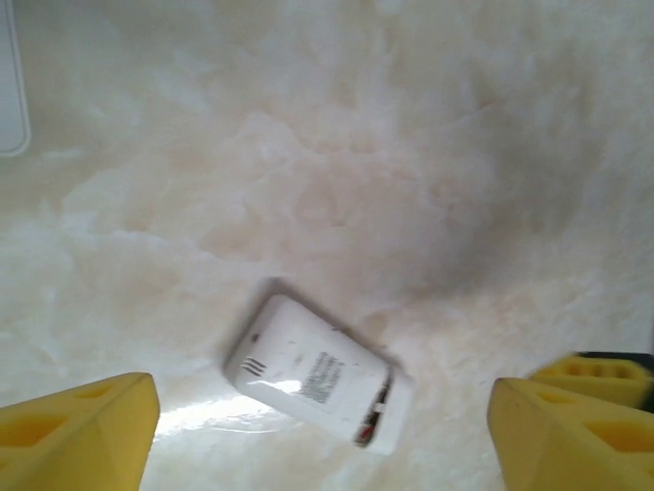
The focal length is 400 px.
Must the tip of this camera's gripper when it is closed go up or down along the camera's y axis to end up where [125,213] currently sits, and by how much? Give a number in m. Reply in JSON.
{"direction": "up", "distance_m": 0.049}

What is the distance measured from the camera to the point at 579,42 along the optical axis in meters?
0.367

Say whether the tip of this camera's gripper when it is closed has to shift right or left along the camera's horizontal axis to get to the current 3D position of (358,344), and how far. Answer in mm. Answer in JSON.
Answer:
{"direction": "right", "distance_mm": 23}

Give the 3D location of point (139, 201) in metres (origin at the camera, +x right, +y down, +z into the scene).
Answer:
(-0.078, -0.021, 0.174)

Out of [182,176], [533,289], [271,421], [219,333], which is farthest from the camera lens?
[533,289]

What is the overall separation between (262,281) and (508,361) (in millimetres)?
273

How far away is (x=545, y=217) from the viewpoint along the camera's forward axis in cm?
37.3

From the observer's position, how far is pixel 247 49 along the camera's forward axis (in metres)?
0.191

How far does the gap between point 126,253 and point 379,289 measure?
0.154 meters

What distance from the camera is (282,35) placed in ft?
0.658

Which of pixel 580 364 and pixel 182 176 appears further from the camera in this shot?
pixel 580 364

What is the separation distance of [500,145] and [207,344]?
26.5 cm

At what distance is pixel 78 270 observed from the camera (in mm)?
164

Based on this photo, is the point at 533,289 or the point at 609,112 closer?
the point at 533,289

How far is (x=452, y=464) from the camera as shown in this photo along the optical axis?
0.340 meters

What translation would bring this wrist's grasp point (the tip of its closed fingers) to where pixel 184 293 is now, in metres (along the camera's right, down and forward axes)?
(-0.065, -0.013, 0.096)

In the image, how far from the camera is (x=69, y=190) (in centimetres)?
15.8

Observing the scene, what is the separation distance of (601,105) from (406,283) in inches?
12.41

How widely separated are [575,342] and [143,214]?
18.62 inches

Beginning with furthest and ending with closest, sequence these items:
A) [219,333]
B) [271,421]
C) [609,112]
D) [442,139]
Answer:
[609,112], [442,139], [271,421], [219,333]

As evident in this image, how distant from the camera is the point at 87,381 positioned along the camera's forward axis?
0.171 m

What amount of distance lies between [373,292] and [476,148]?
13.9 centimetres

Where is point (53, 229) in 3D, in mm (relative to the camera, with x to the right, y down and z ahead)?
(-105, -8, 157)

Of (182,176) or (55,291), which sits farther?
(182,176)

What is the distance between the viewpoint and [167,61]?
17.2cm

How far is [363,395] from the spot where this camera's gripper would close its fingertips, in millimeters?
160

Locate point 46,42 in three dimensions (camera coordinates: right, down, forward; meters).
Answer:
(-0.102, -0.077, 0.148)
